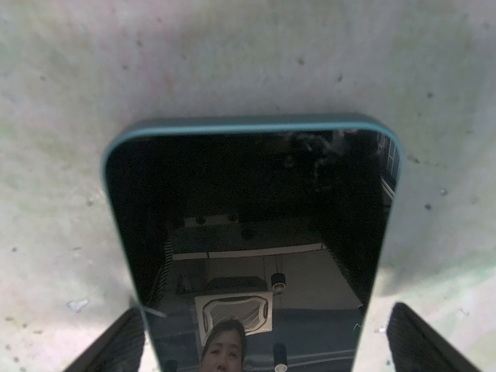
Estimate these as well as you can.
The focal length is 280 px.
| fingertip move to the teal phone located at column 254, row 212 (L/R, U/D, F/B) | 0.1 inches to the left, 1.7 inches up, 0.1 inches back |
